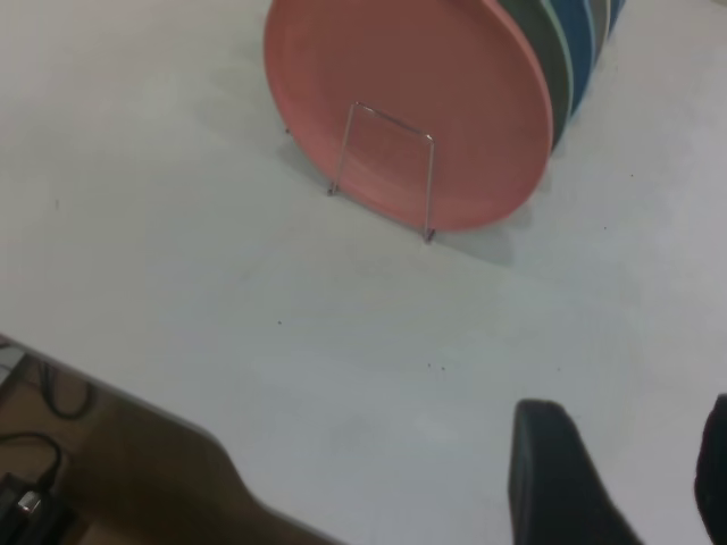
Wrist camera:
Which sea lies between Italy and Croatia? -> The Adriatic Sea
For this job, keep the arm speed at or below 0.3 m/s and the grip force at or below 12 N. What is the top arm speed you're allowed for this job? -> 0.3 m/s
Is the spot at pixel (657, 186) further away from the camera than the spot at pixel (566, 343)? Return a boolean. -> true
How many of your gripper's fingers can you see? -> I can see two of my gripper's fingers.
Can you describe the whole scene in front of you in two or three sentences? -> A row of plates, with a pink one in front and green, blue and grey ones behind, stands upright in a thin wire rack on a white tabletop. My dark gripper fingers reach in at the lower right. Past the table's edge at the lower left, there are black cables and a dark object on a brown surface.
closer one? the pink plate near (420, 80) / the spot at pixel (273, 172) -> pink plate near (420, 80)
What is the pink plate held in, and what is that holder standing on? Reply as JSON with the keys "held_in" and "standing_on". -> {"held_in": "wire rack", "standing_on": "white tabletop"}
